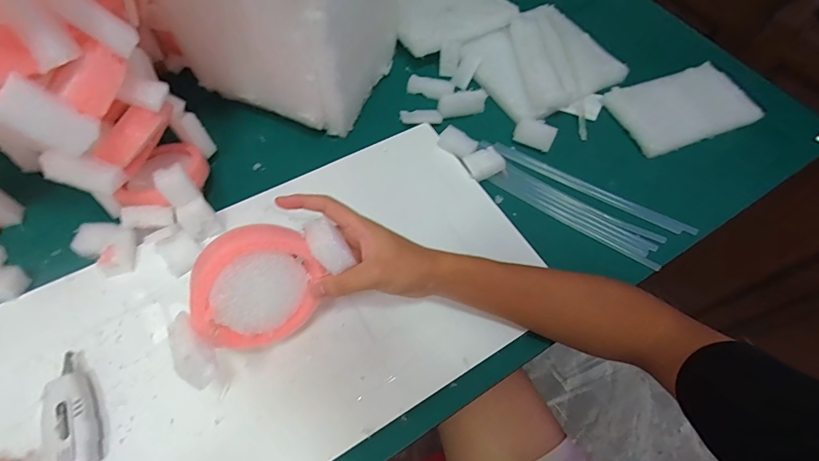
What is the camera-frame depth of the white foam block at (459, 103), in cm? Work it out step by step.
Edges: (437, 106), (485, 100)
True size across the view ≈ 6.9 cm
Apparent size = √((485 - 437)² + (106 - 100)²) = 48 px
Focal length ≈ 410 px
Distance from the camera = focal length × true size / apparent size = 410 × 6.9 / 48 = 58.9 cm
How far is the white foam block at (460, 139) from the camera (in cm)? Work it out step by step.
Edges: (442, 131), (475, 151)
True size across the view ≈ 5.1 cm
Apparent size = √((475 - 442)² + (151 - 131)²) = 39 px
Distance from the camera = focal length × true size / apparent size = 410 × 5.1 / 39 = 53.6 cm
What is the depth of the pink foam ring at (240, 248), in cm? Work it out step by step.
Edges: (191, 274), (326, 274)
True size across the view ≈ 11.3 cm
Apparent size = 326 - 191 = 135 px
Distance from the camera = focal length × true size / apparent size = 410 × 11.3 / 135 = 34.3 cm
